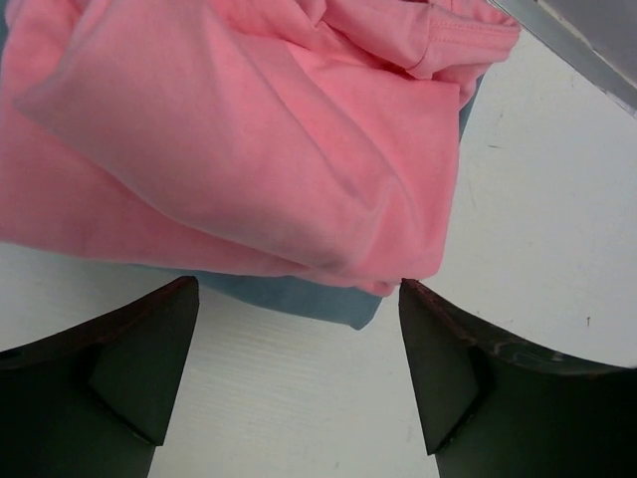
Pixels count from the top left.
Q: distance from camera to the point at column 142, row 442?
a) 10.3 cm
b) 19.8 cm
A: a
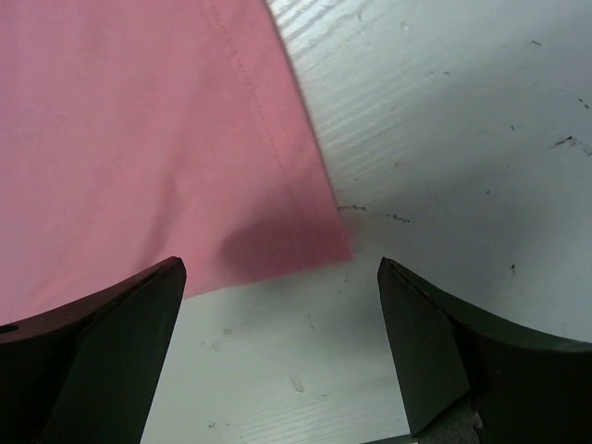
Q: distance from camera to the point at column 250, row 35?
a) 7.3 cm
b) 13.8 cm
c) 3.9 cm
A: b
